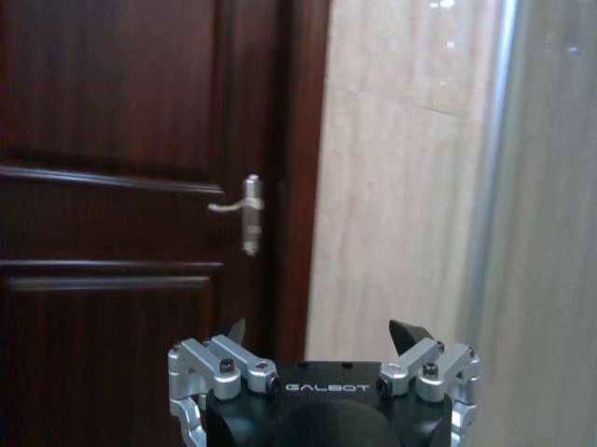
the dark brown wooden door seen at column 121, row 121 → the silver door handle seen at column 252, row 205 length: 29.7 cm
